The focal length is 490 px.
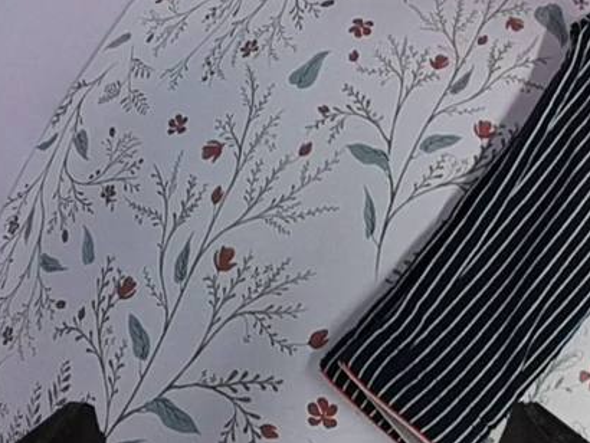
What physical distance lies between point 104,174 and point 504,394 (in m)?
0.298

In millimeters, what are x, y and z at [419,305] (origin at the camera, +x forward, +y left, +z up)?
(234, -61, -42)

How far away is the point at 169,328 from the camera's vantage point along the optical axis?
285mm

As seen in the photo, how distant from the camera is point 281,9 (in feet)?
1.089

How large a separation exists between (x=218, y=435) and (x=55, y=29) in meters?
0.338

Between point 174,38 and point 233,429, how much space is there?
0.947ft

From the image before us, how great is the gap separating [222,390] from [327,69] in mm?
204

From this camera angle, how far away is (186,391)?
268 millimetres

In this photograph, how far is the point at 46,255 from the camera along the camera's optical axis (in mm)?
341

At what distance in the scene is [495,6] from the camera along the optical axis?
10.71 inches

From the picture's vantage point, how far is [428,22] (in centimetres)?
28.6

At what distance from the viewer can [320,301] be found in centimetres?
25.8

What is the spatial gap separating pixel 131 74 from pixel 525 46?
0.959 feet

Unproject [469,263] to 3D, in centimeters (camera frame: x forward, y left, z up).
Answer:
(23.1, -8.6, -2.2)

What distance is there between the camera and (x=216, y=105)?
0.324 meters

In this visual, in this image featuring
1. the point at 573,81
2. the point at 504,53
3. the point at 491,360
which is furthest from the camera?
the point at 504,53

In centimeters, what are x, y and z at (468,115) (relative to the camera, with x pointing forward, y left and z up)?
(25.9, -9.7, 5.8)

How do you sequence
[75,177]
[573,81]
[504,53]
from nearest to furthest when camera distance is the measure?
[573,81], [504,53], [75,177]

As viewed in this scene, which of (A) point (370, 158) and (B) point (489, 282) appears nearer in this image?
(B) point (489, 282)

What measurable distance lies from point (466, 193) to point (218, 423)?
0.602ft

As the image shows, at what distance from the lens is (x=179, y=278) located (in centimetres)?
29.3

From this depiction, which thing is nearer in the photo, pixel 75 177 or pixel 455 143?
pixel 455 143
